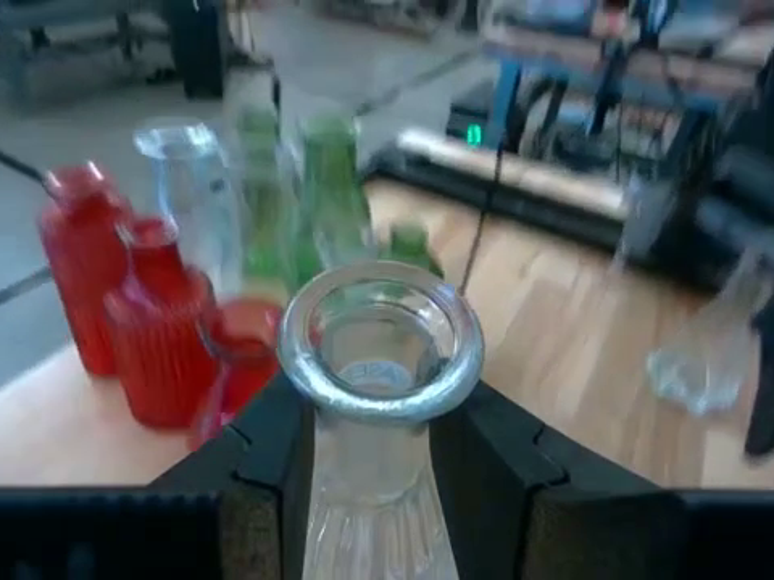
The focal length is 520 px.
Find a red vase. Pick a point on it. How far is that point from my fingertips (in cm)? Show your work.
Where the fingertips would meet: at (377, 386), depth ≈ 11.0 cm
Red vase: at (87, 210), depth ≈ 27.7 cm
Ahead = object depth - fingertip depth = 27.7 - 11.0 = 16.7 cm
Right of the fingertips ≈ -13.9 cm
Down from the fingertips ≈ -6.4 cm
Total distance = sqrt(ahead^2 + right^2 + down^2) = sqrt(16.7^2 + (-13.9)^2 + (-6.4)^2) = 22.7 cm
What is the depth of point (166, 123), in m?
3.079
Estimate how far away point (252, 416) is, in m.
0.077
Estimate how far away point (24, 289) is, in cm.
182.4
